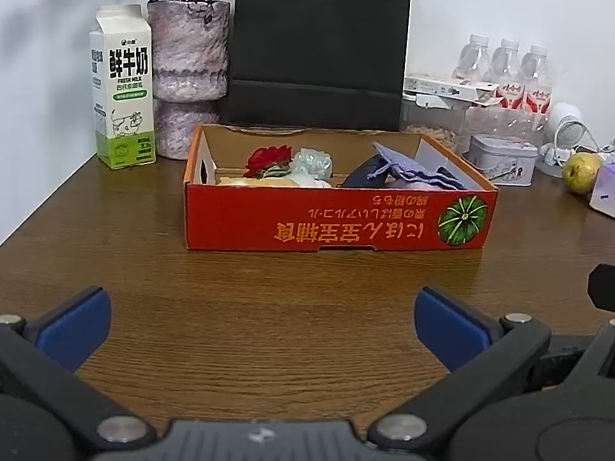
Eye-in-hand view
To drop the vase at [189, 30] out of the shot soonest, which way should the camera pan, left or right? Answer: Right
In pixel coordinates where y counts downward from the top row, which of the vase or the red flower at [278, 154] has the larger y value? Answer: The red flower
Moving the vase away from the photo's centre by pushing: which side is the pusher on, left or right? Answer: Right
